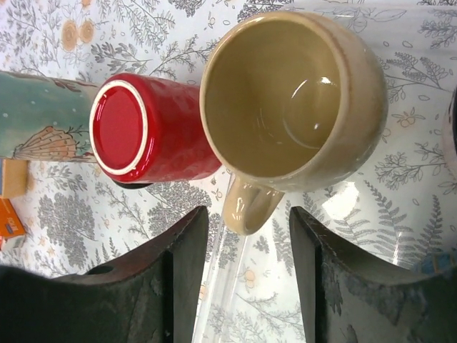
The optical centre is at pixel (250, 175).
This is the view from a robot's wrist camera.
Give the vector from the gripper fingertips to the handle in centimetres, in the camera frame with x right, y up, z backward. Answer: [0.2, 0.4, -2.8]
